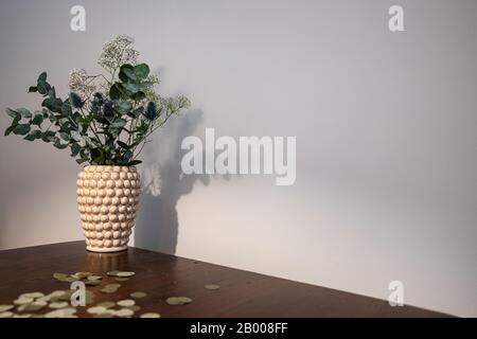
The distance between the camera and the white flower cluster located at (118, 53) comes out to 1.43 m.
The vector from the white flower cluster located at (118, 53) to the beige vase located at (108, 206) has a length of 0.38 m.
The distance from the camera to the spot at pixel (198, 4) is 1.55 m.
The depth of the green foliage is 1.35 m.
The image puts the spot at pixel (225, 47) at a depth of 1.50 m.
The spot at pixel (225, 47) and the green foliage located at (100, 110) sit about 0.38 m from each other.
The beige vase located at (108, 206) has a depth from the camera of 1.36 m.
